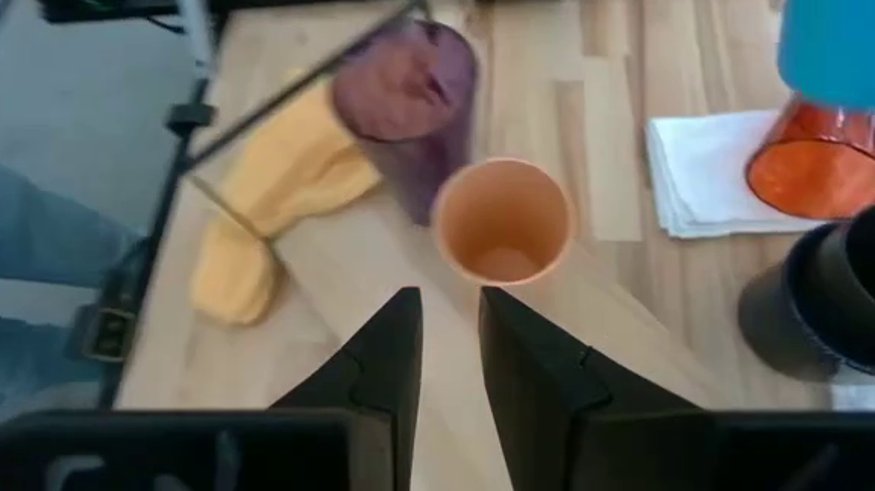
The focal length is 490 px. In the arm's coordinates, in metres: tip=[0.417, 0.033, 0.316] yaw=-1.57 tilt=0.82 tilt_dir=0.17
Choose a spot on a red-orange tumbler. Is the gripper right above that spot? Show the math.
Red-orange tumbler: pixel (825, 173)
Going straight down, the gripper lands at: (497, 413)
Offset right in the picture ≈ 0.269 m
Offset up in the picture ≈ 0.168 m
Picture right, in the arm's axes = (cos(yaw), sin(yaw)) = (cos(-1.57), sin(-1.57)) = (0.001, -1.000)
Picture up, in the arm's axes = (-sin(yaw), cos(yaw)) = (1.000, 0.001)
Move = offset right * picture right + offset up * picture up = 0.269 * (0.001, -1.000) + 0.168 * (1.000, 0.001) = (0.168, -0.269) m
Target = tip + move = (0.417, 0.033) + (0.168, -0.269) = (0.585, -0.236) m
Distance to move = sqrt(0.168^2 + (-0.269)^2) = 0.317 m
Lined up (within 0.02 m)? 0.317 >= 0.02, so no
